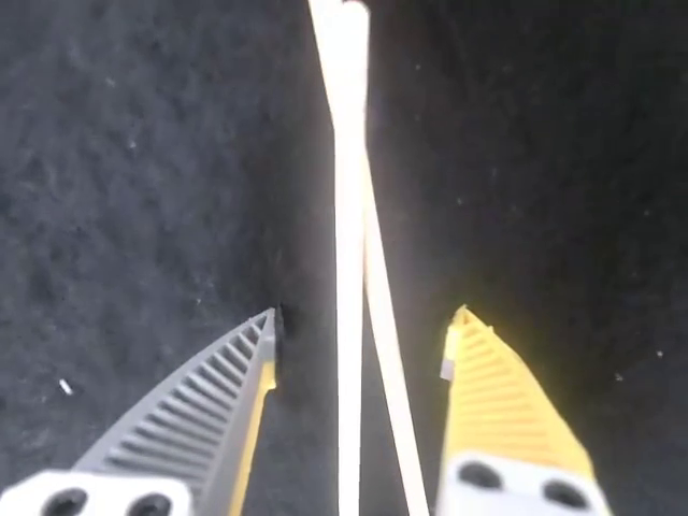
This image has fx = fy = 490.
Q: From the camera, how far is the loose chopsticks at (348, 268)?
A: About 4.7 inches
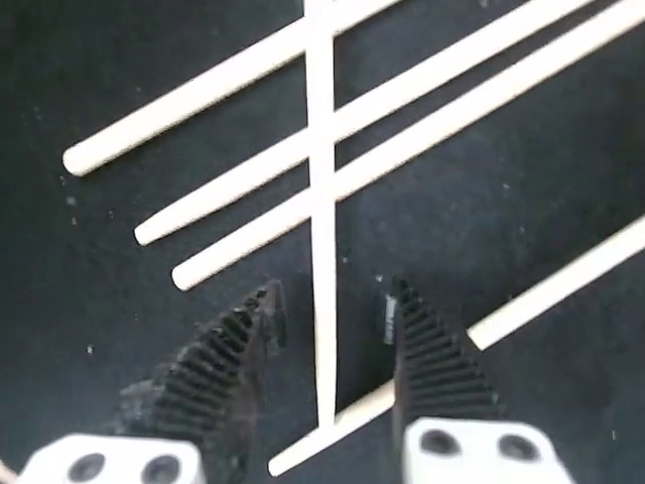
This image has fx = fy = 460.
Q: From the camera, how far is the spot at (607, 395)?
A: About 5.9 inches
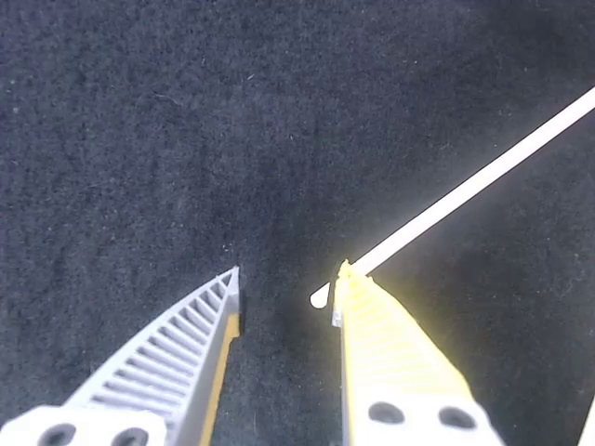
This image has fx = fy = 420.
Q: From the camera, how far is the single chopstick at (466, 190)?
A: About 6.0 inches
